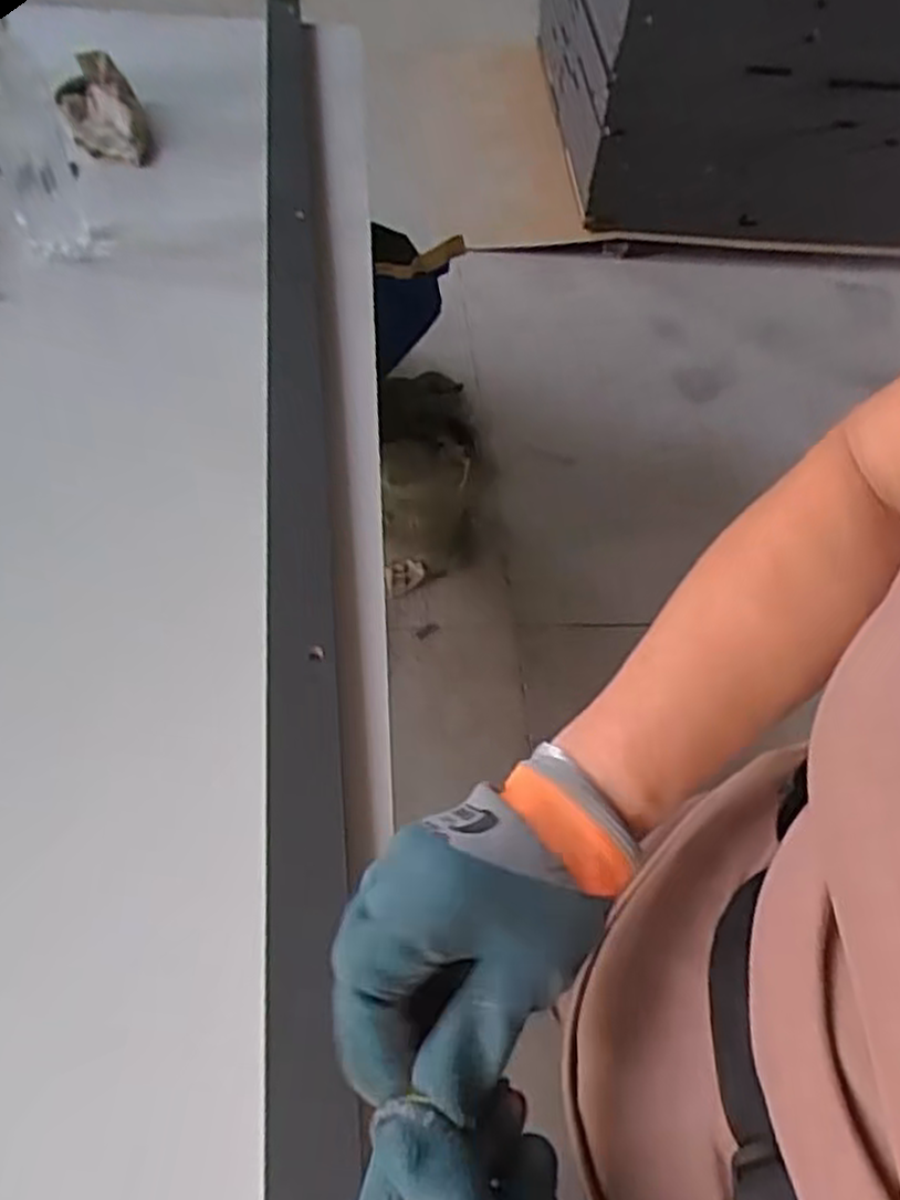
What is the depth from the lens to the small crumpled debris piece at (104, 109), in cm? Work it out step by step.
Edge pixels: (82, 51), (140, 167)
Real size across the view: about 14.0 cm
Size in pixels = sqrt((140 - 82)^2 + (167 - 51)^2) = 130 px
Focal length: about 860 px
Depth = focal length * real size / size in pixels = 860 * 14.0 / 130 = 92.6 cm
